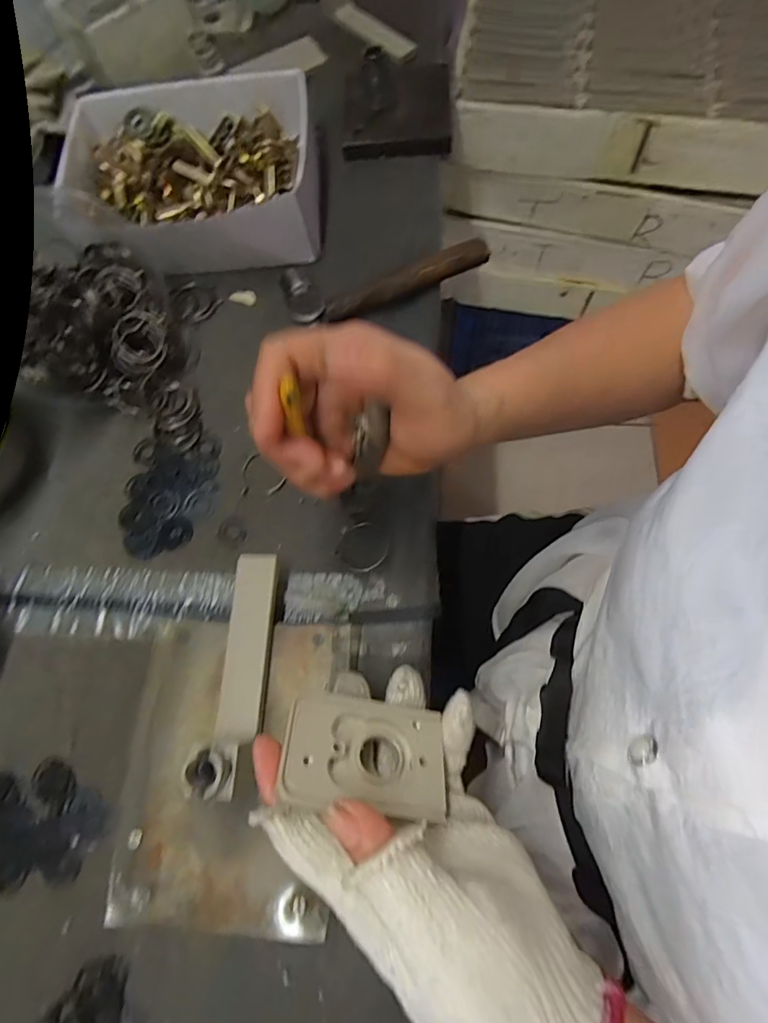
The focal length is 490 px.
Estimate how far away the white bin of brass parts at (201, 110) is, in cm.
41.4
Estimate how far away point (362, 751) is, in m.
0.232
